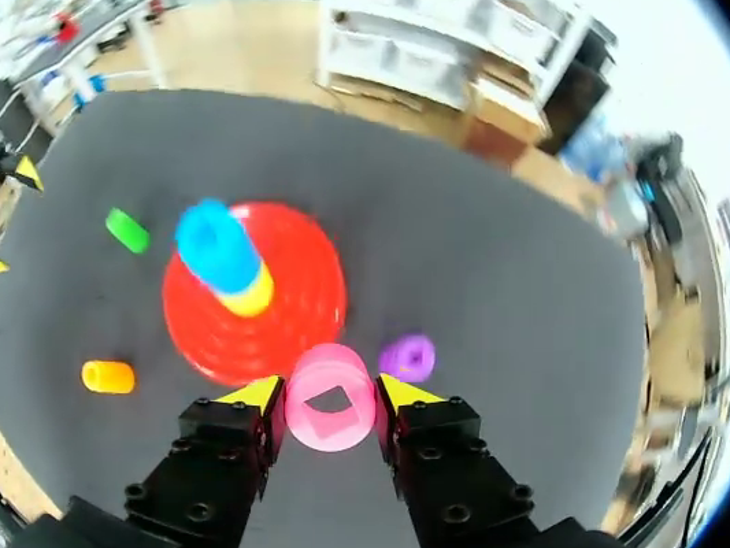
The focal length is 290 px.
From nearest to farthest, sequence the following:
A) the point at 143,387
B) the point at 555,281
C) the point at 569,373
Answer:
the point at 143,387 → the point at 569,373 → the point at 555,281

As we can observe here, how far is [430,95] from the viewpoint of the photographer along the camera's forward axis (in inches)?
52.06

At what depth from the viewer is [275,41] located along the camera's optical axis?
1.604 m

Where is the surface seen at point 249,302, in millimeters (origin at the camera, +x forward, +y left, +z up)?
(199, 83, -21)

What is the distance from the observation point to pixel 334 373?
0.104m

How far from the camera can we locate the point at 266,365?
0.211m

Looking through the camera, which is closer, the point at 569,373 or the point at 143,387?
the point at 143,387

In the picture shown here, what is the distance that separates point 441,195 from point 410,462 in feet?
0.978

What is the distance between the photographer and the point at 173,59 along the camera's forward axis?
1.468 meters

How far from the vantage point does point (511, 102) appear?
103.2 centimetres

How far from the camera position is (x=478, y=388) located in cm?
25.4

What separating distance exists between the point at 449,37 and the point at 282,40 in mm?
1263

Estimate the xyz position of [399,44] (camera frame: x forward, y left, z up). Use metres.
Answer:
(1.109, -0.201, 1.146)

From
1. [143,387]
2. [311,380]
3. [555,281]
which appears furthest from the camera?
[555,281]

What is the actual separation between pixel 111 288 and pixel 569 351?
53.6 cm

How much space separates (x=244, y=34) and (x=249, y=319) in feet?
8.596

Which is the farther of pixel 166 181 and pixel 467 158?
pixel 467 158

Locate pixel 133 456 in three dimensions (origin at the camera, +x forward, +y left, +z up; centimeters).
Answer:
(17.8, 23.0, -18.9)

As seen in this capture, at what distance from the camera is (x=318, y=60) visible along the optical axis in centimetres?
154.2

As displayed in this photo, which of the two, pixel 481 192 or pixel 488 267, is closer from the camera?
pixel 488 267

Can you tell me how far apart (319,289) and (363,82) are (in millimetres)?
1654

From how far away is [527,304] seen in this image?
0.291 meters

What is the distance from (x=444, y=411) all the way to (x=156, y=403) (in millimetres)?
266
